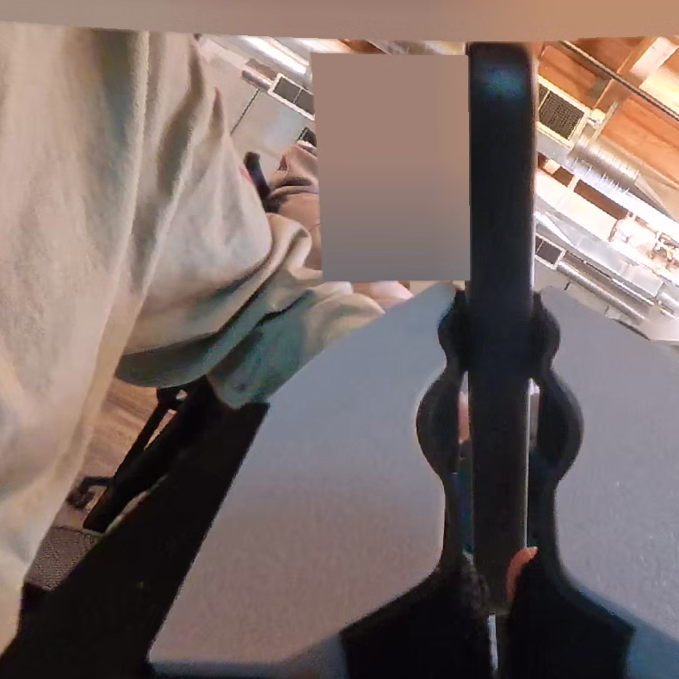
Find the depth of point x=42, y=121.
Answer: 11.1 inches
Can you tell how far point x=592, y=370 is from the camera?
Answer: 3.8 inches
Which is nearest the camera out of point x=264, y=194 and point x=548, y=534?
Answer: point x=548, y=534
